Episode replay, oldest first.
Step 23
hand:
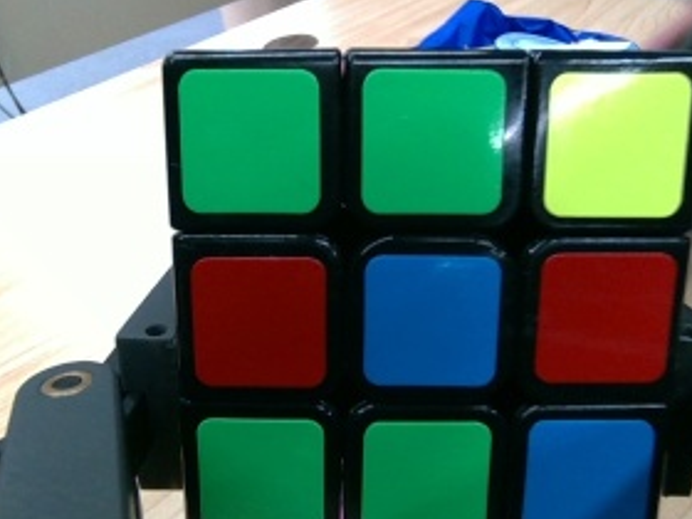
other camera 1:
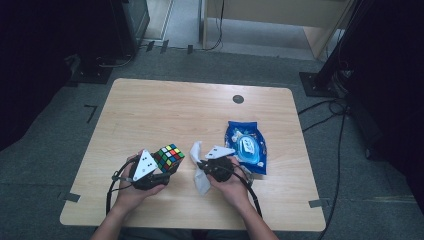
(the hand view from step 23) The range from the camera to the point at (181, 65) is 0.06 meters.
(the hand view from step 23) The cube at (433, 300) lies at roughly 0.07 meters from the camera.
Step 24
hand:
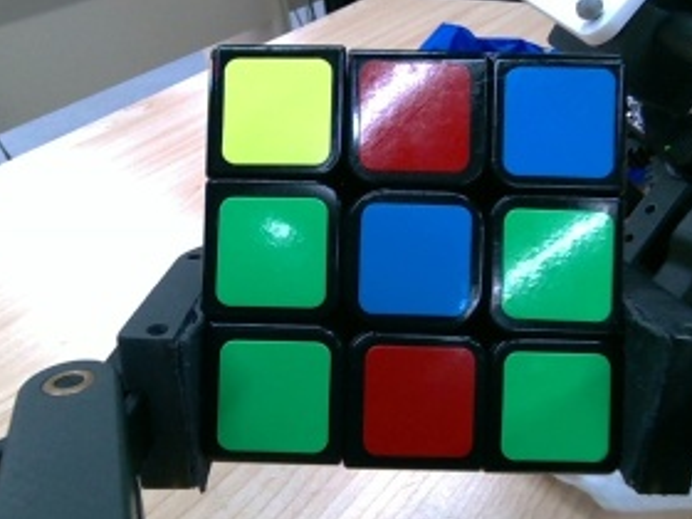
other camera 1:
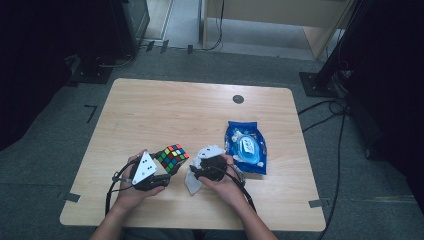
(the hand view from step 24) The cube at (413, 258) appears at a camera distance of 0.08 meters.
